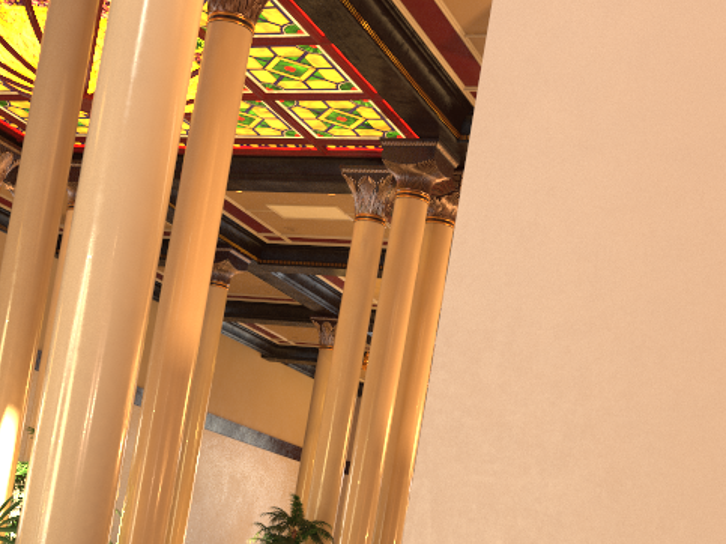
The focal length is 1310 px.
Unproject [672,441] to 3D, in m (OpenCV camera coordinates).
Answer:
(0.65, 0.35, 2.70)

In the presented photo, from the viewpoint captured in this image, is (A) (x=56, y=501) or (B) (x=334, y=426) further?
(B) (x=334, y=426)

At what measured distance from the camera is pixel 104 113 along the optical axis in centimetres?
525

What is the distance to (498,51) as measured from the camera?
3.12 metres

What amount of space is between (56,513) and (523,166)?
2.63 m

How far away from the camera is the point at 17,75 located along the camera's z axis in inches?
530

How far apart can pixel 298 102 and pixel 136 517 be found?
6025 millimetres

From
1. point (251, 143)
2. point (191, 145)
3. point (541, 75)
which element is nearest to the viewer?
point (541, 75)

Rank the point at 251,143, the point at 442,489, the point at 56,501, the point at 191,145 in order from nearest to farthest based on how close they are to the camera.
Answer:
the point at 442,489 → the point at 56,501 → the point at 191,145 → the point at 251,143

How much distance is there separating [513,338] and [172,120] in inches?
108

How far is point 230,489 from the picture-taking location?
27.8 m

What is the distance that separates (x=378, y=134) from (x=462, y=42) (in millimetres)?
2724

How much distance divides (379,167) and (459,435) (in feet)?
40.1

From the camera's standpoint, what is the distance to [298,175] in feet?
52.8

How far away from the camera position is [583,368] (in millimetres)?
2818

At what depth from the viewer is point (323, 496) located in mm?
14340

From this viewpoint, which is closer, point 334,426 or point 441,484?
point 441,484

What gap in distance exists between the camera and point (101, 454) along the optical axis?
16.3 feet

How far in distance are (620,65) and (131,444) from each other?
877 inches

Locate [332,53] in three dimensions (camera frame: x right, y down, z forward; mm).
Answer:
(-313, -1985, 12947)

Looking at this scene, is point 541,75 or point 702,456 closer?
point 702,456

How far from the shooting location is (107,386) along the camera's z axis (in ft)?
16.4

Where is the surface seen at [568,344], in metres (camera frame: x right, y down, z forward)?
(0.45, 0.16, 2.85)
